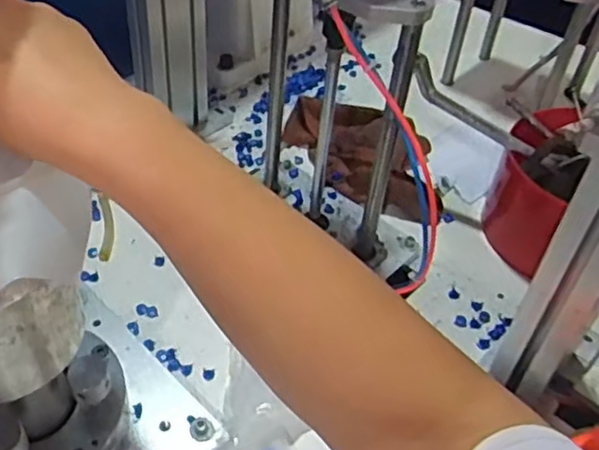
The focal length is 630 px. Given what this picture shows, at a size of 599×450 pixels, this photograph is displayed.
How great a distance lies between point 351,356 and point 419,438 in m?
0.04

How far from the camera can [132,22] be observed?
0.66 m

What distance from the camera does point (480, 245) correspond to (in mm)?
710

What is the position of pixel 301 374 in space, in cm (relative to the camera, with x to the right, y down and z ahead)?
(-0.2, 6.6, 29.0)

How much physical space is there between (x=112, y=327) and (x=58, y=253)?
0.30 meters

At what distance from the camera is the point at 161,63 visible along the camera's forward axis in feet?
2.26

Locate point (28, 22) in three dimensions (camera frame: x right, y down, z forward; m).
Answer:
(-0.131, -0.097, 0.281)

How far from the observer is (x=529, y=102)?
0.93 metres

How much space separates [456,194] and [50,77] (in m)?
0.56

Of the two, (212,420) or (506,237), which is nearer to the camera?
(212,420)

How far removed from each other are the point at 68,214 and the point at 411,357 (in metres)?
0.17

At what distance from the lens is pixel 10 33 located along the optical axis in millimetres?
277

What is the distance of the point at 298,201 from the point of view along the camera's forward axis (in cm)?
69.8

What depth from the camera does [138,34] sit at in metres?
0.66

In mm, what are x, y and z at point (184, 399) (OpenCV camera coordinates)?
(-100, 145, 530)

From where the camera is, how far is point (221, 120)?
2.687 ft

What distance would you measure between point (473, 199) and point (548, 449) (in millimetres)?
505

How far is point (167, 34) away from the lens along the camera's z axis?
67.7cm

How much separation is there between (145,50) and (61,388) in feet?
1.24
